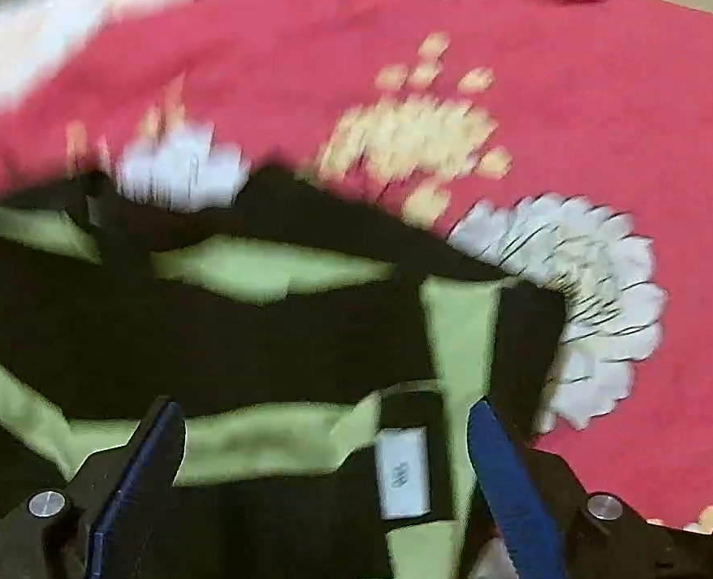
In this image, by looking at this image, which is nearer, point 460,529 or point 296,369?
point 460,529

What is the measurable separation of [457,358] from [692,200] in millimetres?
152

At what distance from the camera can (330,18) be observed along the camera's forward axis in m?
0.33

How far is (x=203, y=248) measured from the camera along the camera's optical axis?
0.760 feet

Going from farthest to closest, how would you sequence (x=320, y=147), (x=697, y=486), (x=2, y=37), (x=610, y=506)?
(x=2, y=37)
(x=320, y=147)
(x=697, y=486)
(x=610, y=506)

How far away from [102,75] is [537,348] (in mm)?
381

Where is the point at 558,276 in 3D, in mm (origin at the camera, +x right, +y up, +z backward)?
(85, 5, -200)

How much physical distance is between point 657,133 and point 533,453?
0.22 m

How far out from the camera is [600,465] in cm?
15.6

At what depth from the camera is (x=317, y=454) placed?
16.7 centimetres

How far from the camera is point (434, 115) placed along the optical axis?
26.3 cm

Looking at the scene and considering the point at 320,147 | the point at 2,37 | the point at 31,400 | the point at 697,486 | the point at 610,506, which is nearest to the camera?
the point at 610,506

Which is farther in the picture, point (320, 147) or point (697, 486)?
point (320, 147)

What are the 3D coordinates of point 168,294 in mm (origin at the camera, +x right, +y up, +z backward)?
(-85, -2, -215)

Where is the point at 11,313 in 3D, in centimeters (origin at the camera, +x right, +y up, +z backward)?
(-18.0, -1.3, -21.7)

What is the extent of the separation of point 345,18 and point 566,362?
283mm

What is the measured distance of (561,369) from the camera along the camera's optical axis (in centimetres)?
17.9

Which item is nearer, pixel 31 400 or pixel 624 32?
pixel 31 400

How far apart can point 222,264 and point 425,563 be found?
0.15 meters

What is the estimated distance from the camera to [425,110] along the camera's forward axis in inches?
10.52

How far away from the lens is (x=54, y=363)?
0.20 m

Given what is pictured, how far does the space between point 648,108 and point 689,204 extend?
0.233ft

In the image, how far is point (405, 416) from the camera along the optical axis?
0.16 meters
